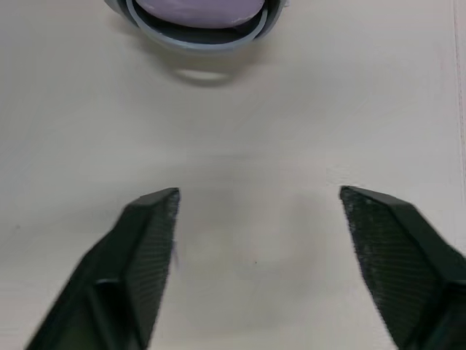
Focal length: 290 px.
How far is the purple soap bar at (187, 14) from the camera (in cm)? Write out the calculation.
Real span ≈ 3.9 cm
Opposite edges: (150, 14), (256, 14)
Span in the image = 256 - 150 = 106 px
Distance from the camera = focal length × real span / span in the image = 290 × 3.9 / 106 = 10.7 cm
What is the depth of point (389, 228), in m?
0.073
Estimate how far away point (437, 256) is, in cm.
6.1
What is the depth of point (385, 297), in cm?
7.3
